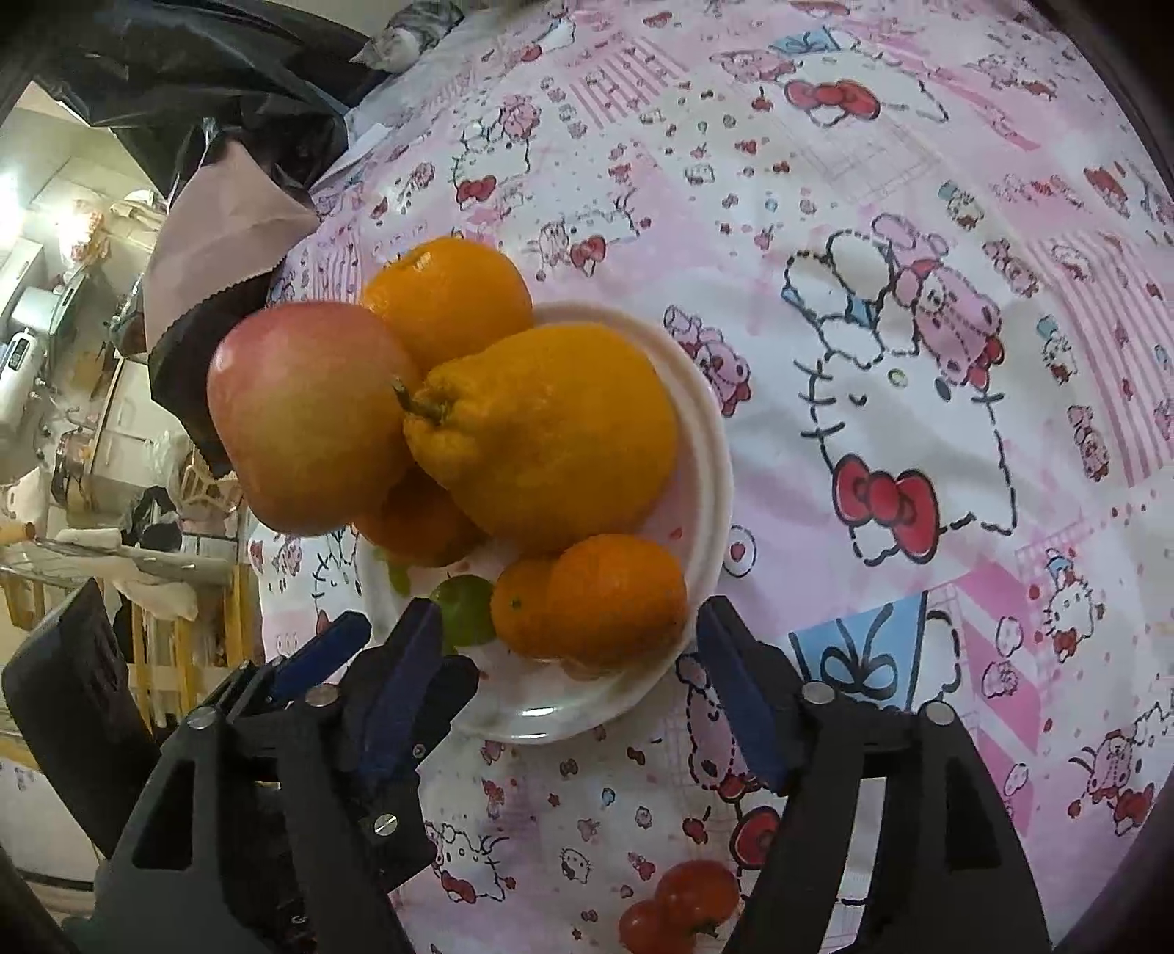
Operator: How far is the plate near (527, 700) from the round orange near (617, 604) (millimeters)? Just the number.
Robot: 79
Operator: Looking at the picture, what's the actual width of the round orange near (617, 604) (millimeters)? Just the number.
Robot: 43
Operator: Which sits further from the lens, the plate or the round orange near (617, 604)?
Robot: plate
